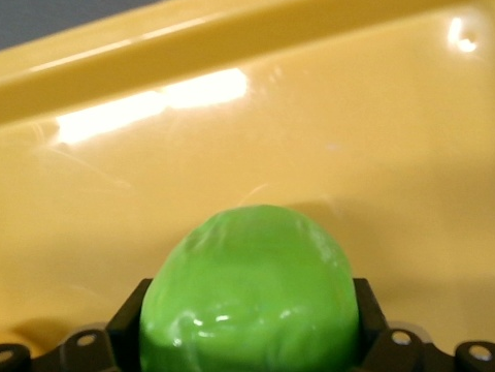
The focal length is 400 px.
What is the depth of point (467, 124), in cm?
16.7
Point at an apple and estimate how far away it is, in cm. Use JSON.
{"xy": [251, 302], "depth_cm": 11.1}
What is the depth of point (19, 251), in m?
0.205
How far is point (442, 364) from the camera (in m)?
0.105
